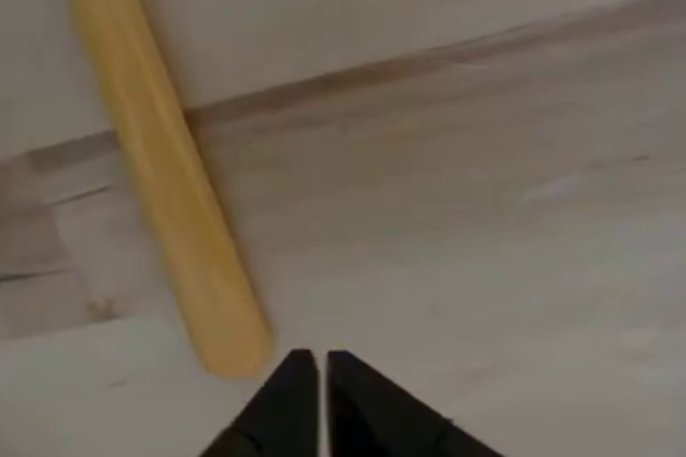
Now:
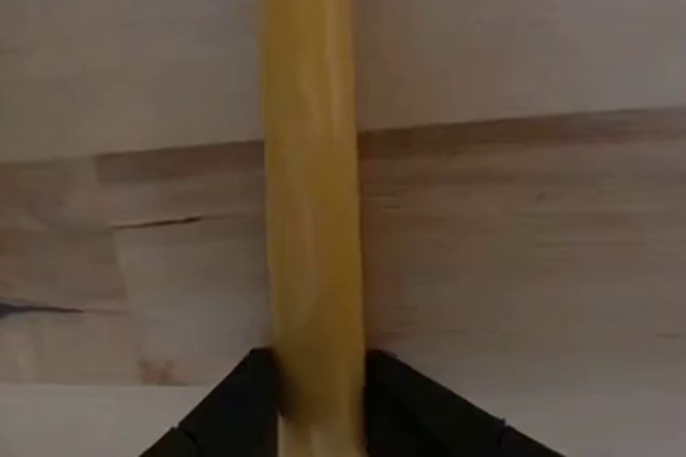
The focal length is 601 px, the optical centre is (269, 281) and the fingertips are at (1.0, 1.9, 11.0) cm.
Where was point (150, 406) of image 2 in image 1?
[100, 342]
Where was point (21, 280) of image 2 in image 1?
out of view
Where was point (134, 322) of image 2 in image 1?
[77, 275]
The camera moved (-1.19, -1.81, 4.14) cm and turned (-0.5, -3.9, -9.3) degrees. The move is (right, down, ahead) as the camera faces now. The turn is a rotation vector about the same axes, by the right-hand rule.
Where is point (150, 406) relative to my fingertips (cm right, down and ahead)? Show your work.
Match in image 1: (100, 342)
Lens distortion: small
Without the rotation = (100, 342) rotated by (0.5, 3.9, 9.3) degrees = (136, 311)
Disparity in y = 311 − 406 = -95 px
Pixels from centre = 311 − 281 = 30 px
Depth = (focal length × move down − pixels from centre × move ahead) / disparity = (601 × (-1.81) − 30 × 4.14) / (-95) = (-1087.81 − 124.2) / (-95) = -1212.01 / (-95) = 12.8 cm
Right of the camera = (x − centre x) × depth / focal length = (150 − 269) × 12.8 / 601 = -2.5 cm
Down from the camera = (y − centre y) × depth / focal length = (406 − 281) × 12.8 / 601 = 2.7 cm
Offset = (right, down, depth) − fingertips = (-2.5, 2.7, 12.8) − (1.0, 1.9, 11.0) = (-3.5, 0.8, 1.8) cm
Between the fingers? maybe
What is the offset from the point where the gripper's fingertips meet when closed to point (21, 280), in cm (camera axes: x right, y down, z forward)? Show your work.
Match in image 1: out of view, so can't triangulate
Depth by eye ≈ 11.8 cm
Right of the camera = (x − centre x) × depth / focal length = (21 − 269) × 11.8 / 601 = -4.9 cm
Down from the camera = (y − centre y) × depth / focal length = (280 − 281) × 11.8 / 601 = 0.0 cm
Offset = (right, down, depth) − fingertips = (-4.9, 0.0, 11.8) − (1.0, 1.9, 11.0) = (-5.9, -1.9, 0.8) cm
Between the fingers? no
